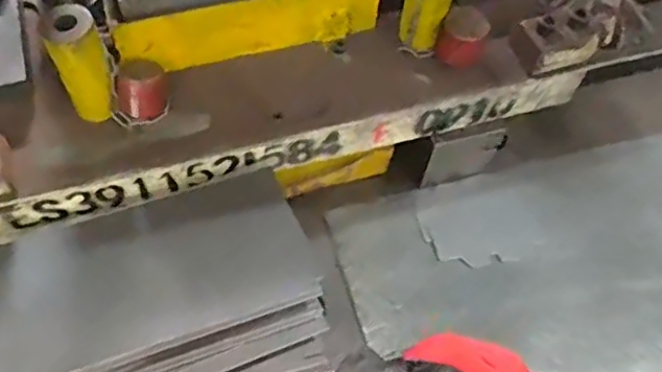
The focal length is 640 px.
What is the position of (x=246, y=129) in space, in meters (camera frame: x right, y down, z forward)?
(-0.074, -0.049, 0.552)

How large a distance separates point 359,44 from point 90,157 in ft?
0.86

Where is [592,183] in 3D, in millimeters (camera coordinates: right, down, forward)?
(270, -2, 675)

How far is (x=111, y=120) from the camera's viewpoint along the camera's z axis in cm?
53.8

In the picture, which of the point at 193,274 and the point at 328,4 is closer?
the point at 193,274

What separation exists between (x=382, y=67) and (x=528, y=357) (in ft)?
0.99

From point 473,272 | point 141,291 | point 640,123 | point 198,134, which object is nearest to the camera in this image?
point 141,291

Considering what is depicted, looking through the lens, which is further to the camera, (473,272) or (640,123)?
(640,123)

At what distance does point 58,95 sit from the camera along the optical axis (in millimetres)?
539

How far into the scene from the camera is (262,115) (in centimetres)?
56.2

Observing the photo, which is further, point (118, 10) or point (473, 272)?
point (473, 272)

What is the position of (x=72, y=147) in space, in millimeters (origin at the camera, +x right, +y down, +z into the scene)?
(-219, -32, 529)

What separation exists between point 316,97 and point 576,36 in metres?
0.24

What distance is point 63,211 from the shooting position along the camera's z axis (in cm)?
53.1

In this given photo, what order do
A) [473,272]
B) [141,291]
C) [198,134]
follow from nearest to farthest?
[141,291] < [198,134] < [473,272]

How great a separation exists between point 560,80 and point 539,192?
11.9 cm

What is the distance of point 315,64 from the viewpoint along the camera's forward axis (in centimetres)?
59.1

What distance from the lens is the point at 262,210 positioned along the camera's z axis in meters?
0.53

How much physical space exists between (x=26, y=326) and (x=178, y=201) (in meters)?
0.15

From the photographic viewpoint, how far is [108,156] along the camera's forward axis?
0.53 m

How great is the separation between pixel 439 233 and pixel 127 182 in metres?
0.31

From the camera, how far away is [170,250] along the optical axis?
0.51 meters

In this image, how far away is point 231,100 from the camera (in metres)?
0.56
